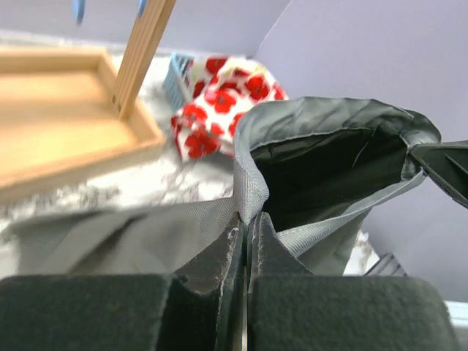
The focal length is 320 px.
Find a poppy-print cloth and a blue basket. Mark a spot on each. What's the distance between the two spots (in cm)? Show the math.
Poppy-print cloth: pixel (230, 83), depth: about 66.0 cm
Blue basket: pixel (174, 84), depth: about 67.8 cm
Gap in the image plane: about 12.3 cm
Depth gap = 67.8 - 66.0 = 1.8 cm
Straight-line distance = sqrt(gap in the image plane^2 + depth gap^2) = sqrt(12.3^2 + 1.8^2) = 12.4 cm
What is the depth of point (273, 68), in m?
1.01
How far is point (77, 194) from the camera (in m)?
0.49
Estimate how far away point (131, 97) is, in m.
0.57
